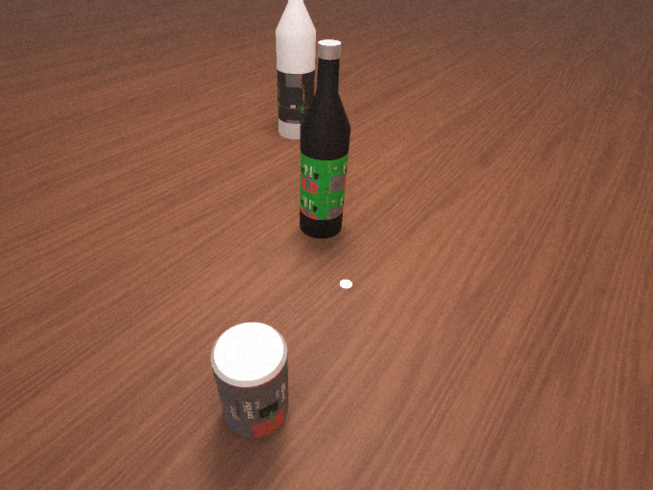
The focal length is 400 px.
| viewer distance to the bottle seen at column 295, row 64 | 0.868 metres |
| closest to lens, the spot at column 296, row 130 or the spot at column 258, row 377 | the spot at column 258, row 377 |
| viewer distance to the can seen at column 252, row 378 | 0.355 metres |
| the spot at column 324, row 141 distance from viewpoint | 0.572 metres |
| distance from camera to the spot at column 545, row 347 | 0.538 metres |
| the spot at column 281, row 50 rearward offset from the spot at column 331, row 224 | 0.185 metres |
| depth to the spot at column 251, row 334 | 0.391 metres |
